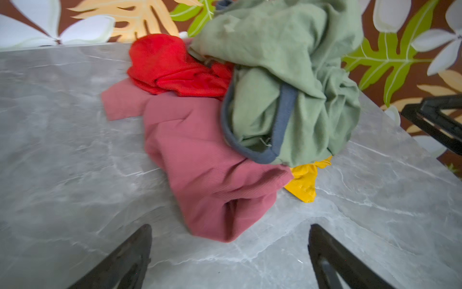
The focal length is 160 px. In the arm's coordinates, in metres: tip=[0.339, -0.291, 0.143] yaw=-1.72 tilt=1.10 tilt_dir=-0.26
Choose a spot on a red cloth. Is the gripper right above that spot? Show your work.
Red cloth: at (164, 69)
Spot straight below the gripper: (205, 253)
Error right in the picture: about -0.089 m
Error up in the picture: about 0.225 m
Picture right, in the arm's axes = (cos(yaw), sin(yaw)) = (cos(-1.72), sin(-1.72)) = (-0.149, -0.989)
Picture up, in the arm's axes = (-sin(yaw), cos(yaw)) = (0.989, -0.149)
Move = error right * picture right + error up * picture up = -0.089 * (-0.149, -0.989) + 0.225 * (0.989, -0.149) = (0.236, 0.054) m
Target = tip + move = (0.339, -0.291) + (0.236, 0.054) = (0.575, -0.237) m
Distance to move = sqrt(0.236^2 + 0.054^2) = 0.242 m
Lined up (within 0.02 m)? 0.242 >= 0.02, so no
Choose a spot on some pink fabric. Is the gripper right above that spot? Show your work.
Pink fabric: at (125, 99)
Spot straight below the gripper: (205, 253)
Error right in the picture: about -0.149 m
Error up in the picture: about 0.199 m
Picture right, in the arm's axes = (cos(yaw), sin(yaw)) = (cos(-1.72), sin(-1.72)) = (-0.149, -0.989)
Picture up, in the arm's axes = (-sin(yaw), cos(yaw)) = (0.989, -0.149)
Move = error right * picture right + error up * picture up = -0.149 * (-0.149, -0.989) + 0.199 * (0.989, -0.149) = (0.219, 0.118) m
Target = tip + move = (0.339, -0.291) + (0.219, 0.118) = (0.558, -0.173) m
Distance to move = sqrt(0.219^2 + 0.118^2) = 0.249 m
Lined up (within 0.02 m)? 0.249 >= 0.02, so no
